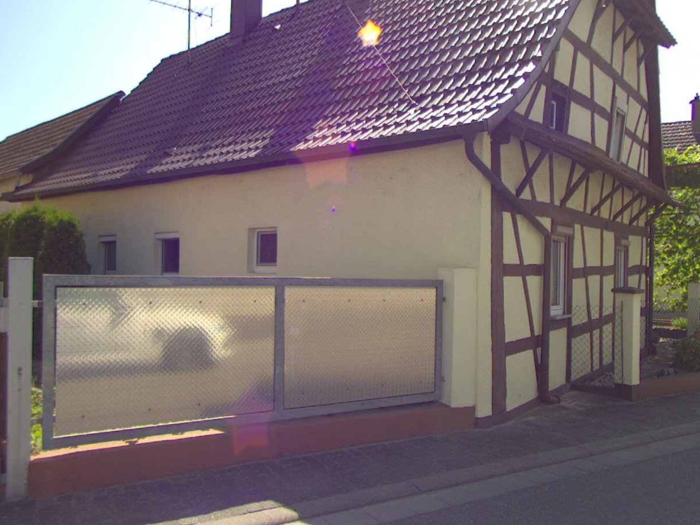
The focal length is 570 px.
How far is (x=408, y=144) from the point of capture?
6.14 metres

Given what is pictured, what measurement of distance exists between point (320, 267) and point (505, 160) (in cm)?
244

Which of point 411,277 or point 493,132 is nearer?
point 493,132

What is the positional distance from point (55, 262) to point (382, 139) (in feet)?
16.1

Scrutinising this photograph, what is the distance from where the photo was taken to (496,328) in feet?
19.9

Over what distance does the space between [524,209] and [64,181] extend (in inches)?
340

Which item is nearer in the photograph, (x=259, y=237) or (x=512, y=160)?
(x=512, y=160)

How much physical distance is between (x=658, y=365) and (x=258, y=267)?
634 centimetres

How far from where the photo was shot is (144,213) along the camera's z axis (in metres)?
9.34

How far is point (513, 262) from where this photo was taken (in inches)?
257

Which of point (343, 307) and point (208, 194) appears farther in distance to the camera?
point (208, 194)

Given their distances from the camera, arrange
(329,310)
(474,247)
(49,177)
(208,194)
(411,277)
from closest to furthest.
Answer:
(329,310) < (474,247) < (411,277) < (208,194) < (49,177)

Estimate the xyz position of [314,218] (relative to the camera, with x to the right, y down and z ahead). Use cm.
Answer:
(-46, -52, 709)

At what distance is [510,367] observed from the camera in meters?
6.37

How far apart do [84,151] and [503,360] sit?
10340 mm

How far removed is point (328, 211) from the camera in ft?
22.9

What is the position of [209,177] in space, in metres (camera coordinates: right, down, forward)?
(-2.08, -1.21, 8.30)

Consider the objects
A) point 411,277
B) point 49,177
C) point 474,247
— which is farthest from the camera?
point 49,177

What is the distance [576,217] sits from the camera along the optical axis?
8185 millimetres

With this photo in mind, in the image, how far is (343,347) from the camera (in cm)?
507

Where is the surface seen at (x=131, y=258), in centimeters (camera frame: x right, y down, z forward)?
(-378, -8, 959)

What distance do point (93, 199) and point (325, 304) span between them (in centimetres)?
737

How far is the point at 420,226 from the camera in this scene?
6.25m
